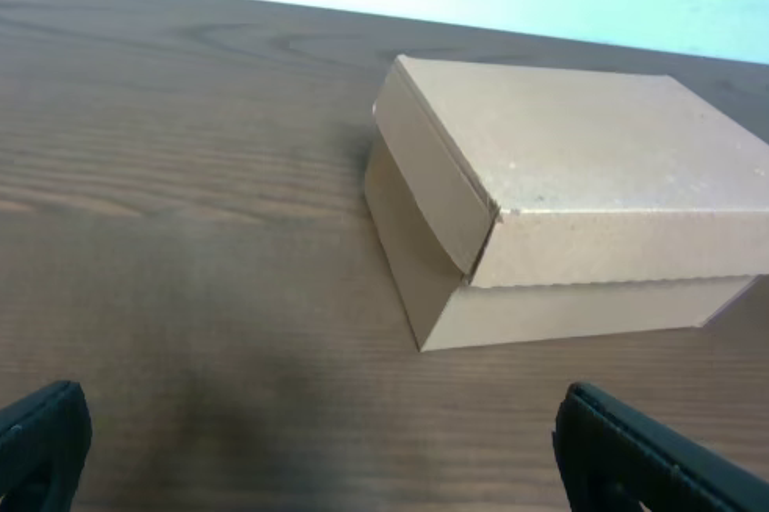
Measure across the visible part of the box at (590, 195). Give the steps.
True size ~ 15.5 cm
Opposite edges: (590, 72), (590, 334)
Size in the image = 334 - 72 = 262 px
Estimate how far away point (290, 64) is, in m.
0.472
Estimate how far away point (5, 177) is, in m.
0.316
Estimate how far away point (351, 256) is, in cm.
31.3
